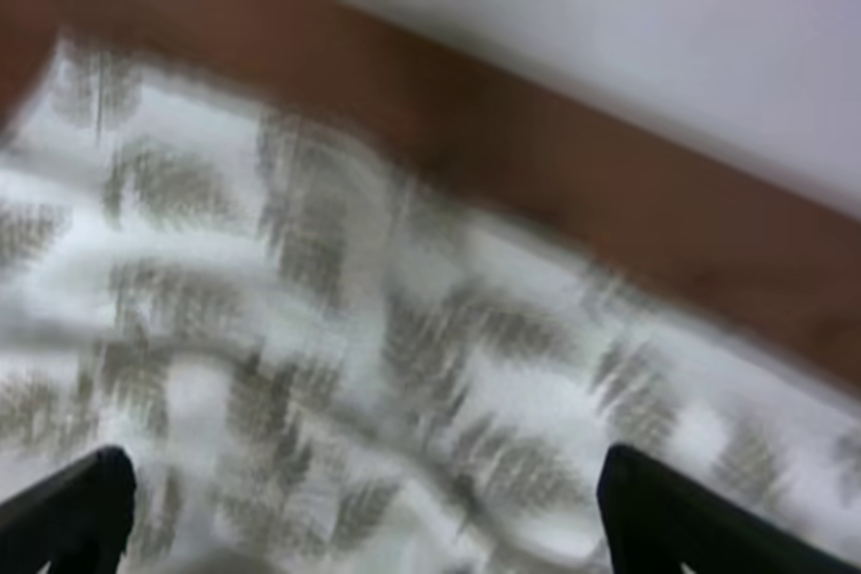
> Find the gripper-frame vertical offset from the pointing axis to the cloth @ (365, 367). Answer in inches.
down: 4.0 inches
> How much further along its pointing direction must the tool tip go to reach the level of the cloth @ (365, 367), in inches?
7.1 inches
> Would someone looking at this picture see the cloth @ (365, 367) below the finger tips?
no
